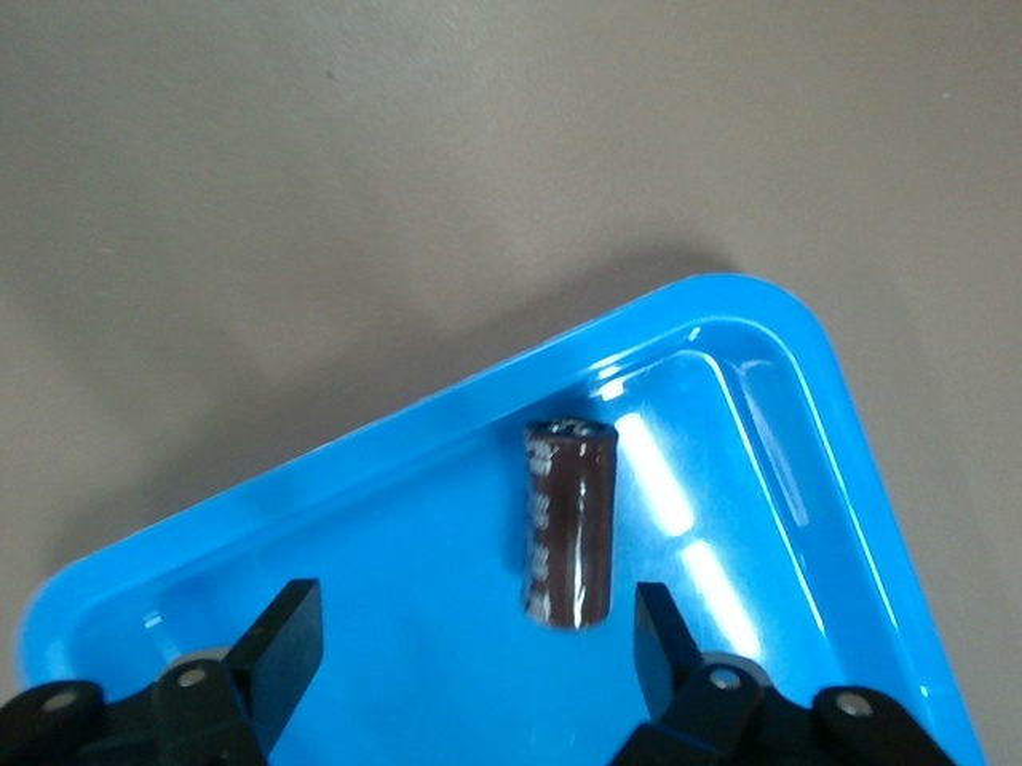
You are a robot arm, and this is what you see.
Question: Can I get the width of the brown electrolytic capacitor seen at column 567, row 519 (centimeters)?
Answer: 2.6 cm wide.

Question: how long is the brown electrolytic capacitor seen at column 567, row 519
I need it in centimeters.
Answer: close to 6.6 cm

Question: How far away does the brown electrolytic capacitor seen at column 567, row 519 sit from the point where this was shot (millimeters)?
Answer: 186 mm from the camera.

